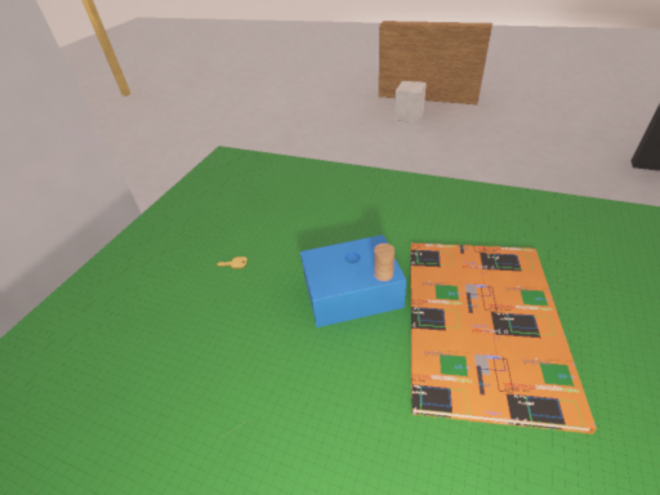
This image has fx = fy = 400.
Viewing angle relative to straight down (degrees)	47°
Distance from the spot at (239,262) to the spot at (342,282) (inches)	6 inches
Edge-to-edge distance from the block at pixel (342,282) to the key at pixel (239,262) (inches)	3 inches
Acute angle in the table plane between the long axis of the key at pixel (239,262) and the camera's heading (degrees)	88°
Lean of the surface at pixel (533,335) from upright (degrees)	90°
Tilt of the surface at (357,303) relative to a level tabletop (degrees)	90°
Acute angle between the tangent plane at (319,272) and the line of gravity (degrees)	90°
